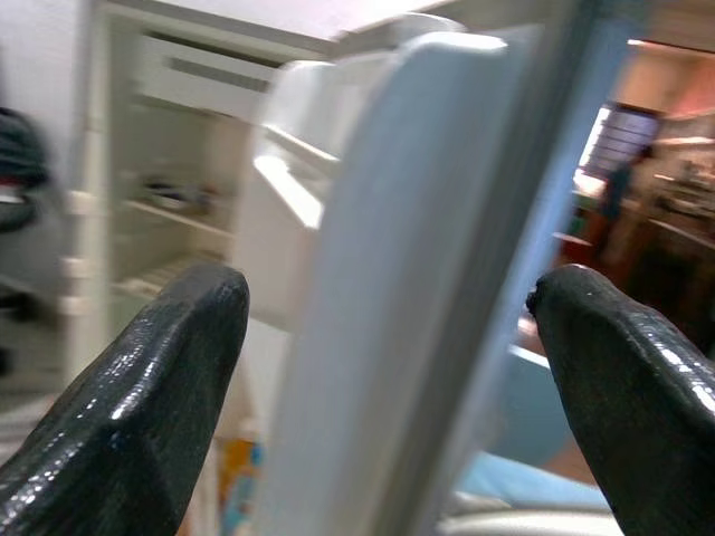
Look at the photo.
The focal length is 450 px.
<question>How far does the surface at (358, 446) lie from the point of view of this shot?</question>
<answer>0.305 m</answer>
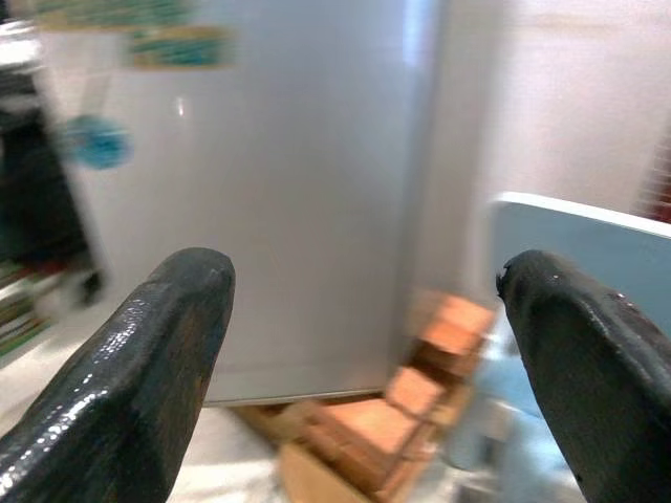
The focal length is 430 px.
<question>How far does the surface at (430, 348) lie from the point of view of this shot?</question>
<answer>0.886 m</answer>
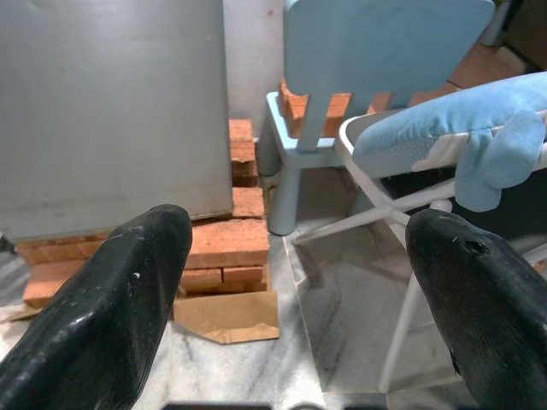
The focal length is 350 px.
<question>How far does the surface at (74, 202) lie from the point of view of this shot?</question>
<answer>0.639 m</answer>
